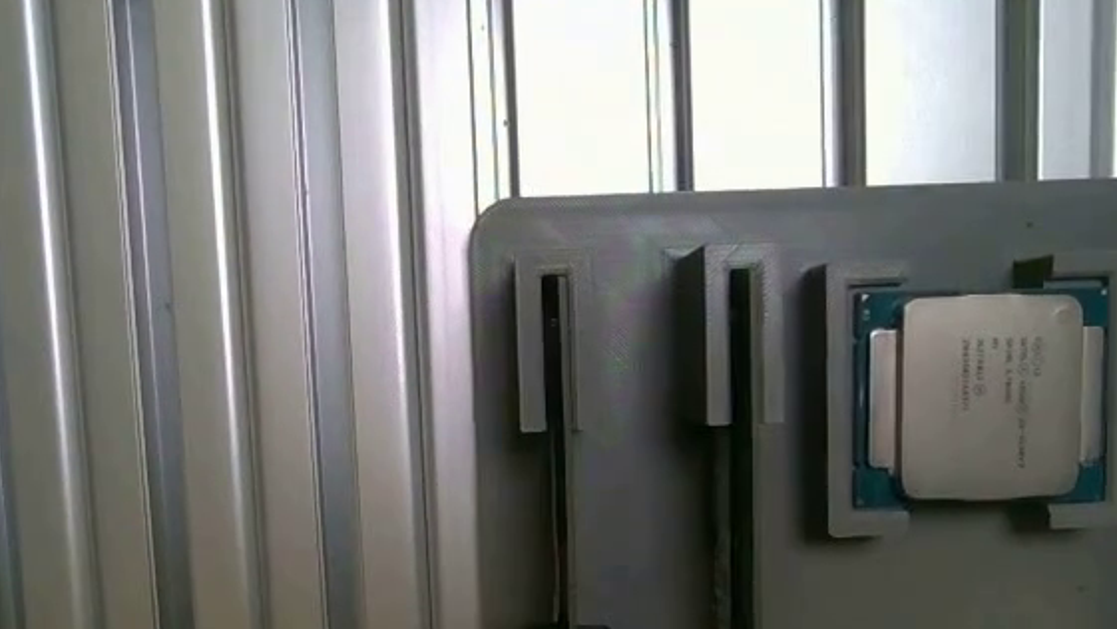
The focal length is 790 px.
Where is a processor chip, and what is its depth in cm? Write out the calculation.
Location: (990, 363)
Endpoints: (990, 295), (990, 498)
Apparent size = 498 - 295 = 203 px
True size ≈ 4.2 cm
Distance from the camera = focal length * true size / apparent size = 790 * 4.2 / 203 = 16.3 cm
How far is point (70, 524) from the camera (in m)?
0.185
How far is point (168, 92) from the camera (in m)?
0.179
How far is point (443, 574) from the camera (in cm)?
18.5
